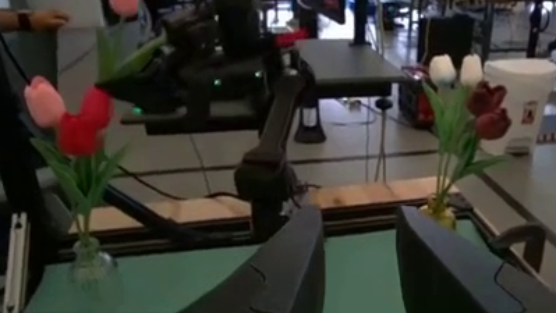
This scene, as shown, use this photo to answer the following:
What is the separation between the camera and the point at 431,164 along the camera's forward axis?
9.529 ft

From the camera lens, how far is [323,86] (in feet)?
3.966

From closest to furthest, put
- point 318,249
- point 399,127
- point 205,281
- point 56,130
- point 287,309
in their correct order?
point 287,309 < point 318,249 < point 56,130 < point 205,281 < point 399,127

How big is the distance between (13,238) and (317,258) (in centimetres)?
74.3

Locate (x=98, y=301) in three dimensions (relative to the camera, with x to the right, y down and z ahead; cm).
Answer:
(-23.6, 19.2, 62.3)

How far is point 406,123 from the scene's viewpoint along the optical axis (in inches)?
141.33

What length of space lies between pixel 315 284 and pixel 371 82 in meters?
1.185

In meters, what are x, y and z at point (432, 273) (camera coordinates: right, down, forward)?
(0.027, 0.020, 0.077)

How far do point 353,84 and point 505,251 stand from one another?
0.643 meters

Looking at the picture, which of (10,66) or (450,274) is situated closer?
(450,274)

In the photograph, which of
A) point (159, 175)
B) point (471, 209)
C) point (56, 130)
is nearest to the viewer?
point (56, 130)

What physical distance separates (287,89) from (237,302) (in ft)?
2.491

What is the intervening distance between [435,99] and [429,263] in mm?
643

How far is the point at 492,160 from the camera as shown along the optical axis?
0.539 meters

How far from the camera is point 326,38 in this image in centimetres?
179.5

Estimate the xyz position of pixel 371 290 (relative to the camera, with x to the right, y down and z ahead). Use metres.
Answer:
(0.140, 0.199, 0.663)

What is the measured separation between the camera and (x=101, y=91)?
52.7 cm

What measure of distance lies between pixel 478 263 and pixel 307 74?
833 millimetres

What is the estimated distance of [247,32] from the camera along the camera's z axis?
23.37 inches

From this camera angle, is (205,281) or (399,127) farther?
(399,127)

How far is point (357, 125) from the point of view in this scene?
358.3 cm

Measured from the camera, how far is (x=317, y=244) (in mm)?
84
